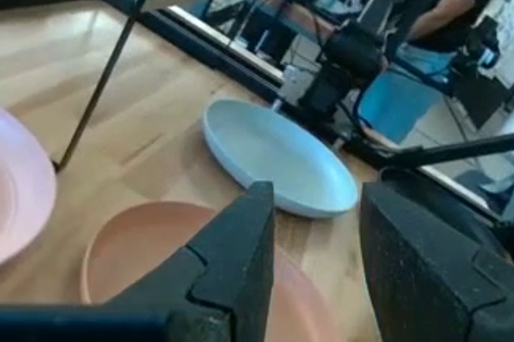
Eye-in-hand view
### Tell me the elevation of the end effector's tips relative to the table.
Roughly 0.205 m

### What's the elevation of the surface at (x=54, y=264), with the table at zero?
Roughly 0.000 m

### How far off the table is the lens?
Roughly 0.253 m

